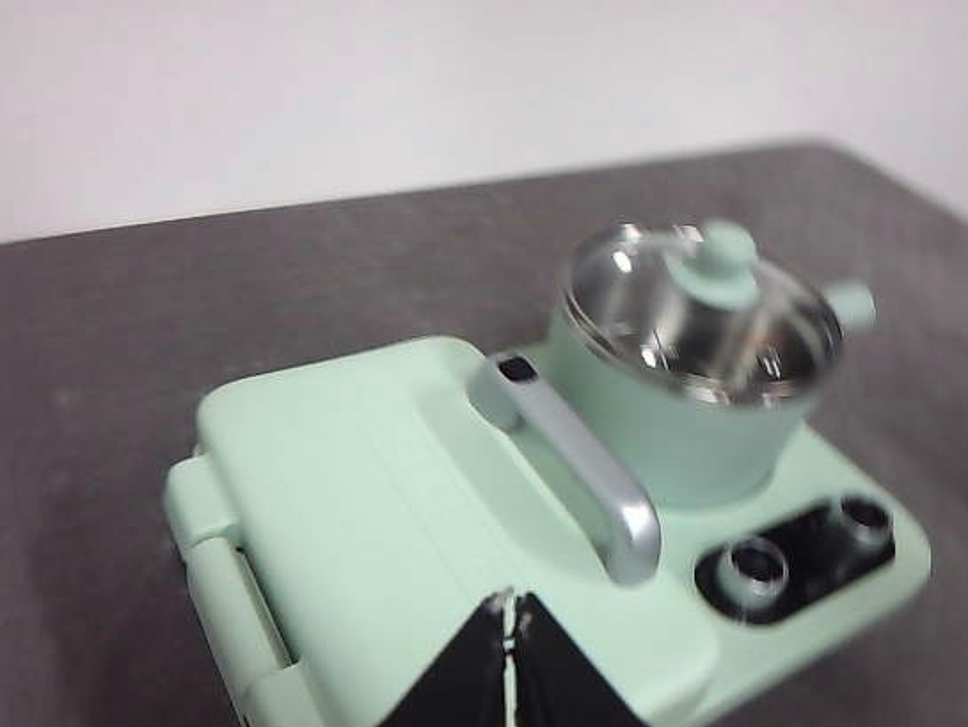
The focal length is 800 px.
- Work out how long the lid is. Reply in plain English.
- Looks like 15.0 centimeters.
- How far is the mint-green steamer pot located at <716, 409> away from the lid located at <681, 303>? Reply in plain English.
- ~7.0 centimeters
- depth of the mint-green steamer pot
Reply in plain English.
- It's roughly 39.3 centimeters from the lens.
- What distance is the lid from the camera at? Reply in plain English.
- 43.1 centimeters from the camera.
